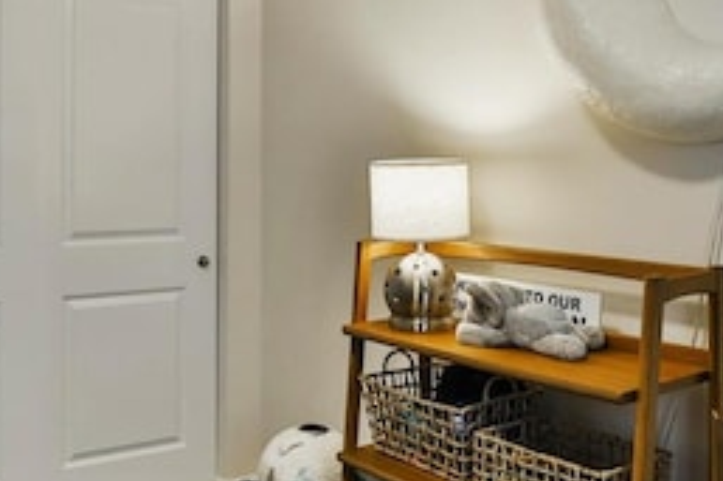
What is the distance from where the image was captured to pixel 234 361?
3.47 metres

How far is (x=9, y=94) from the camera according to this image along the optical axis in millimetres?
2860

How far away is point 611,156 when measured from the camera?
2.28 m

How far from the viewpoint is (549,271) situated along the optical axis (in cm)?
249

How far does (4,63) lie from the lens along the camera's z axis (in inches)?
112

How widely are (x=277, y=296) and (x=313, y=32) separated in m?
0.98

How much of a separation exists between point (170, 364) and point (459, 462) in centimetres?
144

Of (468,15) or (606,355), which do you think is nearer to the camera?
(606,355)

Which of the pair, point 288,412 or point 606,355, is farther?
point 288,412

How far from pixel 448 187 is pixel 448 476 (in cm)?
71

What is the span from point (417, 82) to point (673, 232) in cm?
92

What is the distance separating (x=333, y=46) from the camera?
309cm

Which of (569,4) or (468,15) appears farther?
(468,15)

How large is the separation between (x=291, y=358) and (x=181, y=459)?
0.57 meters

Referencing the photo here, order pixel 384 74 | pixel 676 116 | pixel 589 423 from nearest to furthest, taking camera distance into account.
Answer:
1. pixel 676 116
2. pixel 589 423
3. pixel 384 74

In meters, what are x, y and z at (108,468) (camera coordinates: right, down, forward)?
(-0.90, 0.80, 3.25)

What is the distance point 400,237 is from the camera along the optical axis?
238cm

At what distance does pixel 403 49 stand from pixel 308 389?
124 cm

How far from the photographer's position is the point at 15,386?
2982 millimetres

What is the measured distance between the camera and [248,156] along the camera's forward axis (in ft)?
11.2

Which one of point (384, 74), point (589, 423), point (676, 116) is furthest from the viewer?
point (384, 74)

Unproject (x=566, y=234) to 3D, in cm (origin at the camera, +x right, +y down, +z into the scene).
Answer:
(51, -2, 240)

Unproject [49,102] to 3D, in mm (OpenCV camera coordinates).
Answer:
(-1054, -463, 2965)
